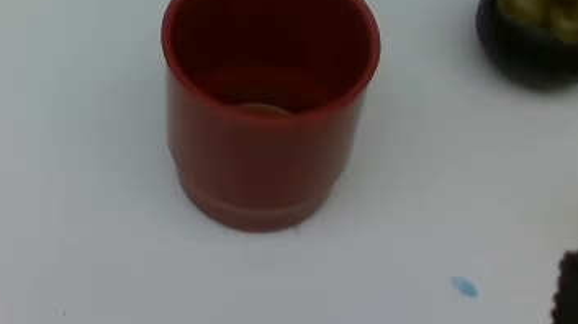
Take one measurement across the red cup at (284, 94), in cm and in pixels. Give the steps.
True size ≈ 7.0 cm
Opposite edges: (167, 94), (362, 94)
Size in pixels = 362 - 167 = 195 px
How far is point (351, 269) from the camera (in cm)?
40.3
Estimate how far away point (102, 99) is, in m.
0.45
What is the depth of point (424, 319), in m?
0.39
